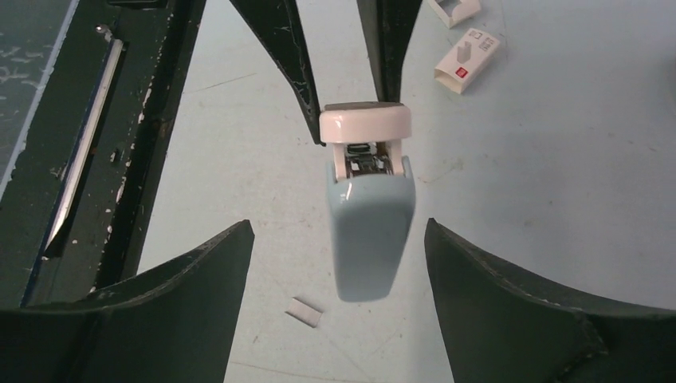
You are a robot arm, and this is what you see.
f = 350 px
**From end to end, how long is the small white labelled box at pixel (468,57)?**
0.058 meters.

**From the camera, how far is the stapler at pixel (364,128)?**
0.100 meters.

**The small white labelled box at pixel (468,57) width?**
0.033 meters.

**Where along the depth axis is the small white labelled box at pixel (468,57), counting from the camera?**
0.295 meters.

